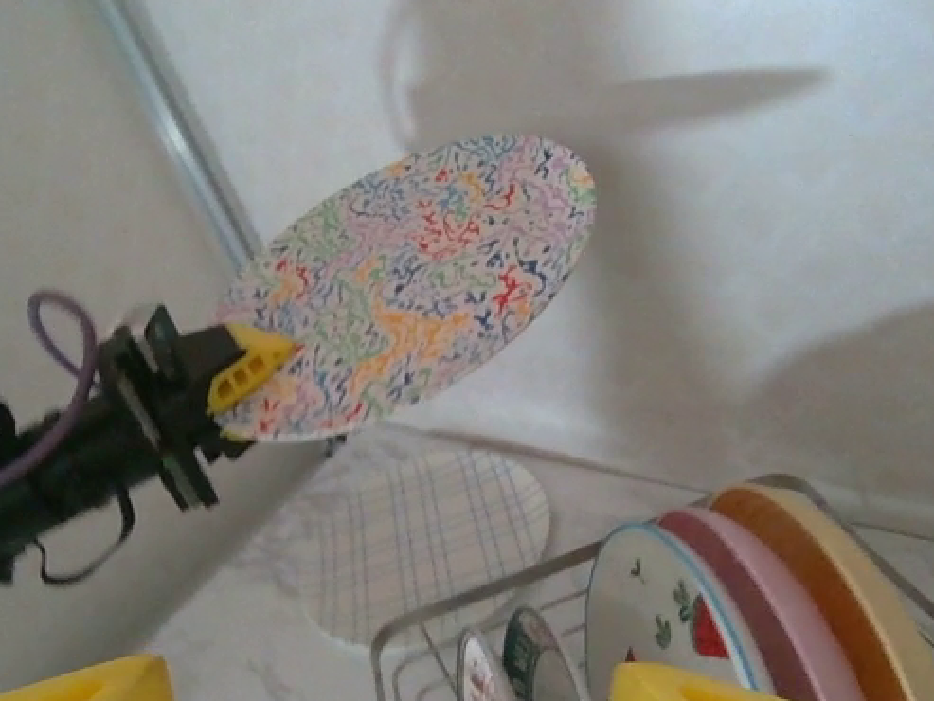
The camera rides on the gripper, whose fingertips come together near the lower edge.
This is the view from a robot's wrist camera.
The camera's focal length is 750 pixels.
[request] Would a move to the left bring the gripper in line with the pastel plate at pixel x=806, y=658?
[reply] no
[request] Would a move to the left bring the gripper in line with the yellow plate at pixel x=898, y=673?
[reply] no
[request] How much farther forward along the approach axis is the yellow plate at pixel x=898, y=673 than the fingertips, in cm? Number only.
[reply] 15
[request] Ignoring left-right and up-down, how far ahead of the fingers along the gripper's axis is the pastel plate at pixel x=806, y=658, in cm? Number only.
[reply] 16
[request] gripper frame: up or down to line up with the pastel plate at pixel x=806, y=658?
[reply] down
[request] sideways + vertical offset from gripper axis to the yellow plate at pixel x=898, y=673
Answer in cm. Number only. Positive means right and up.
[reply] [20, -14]
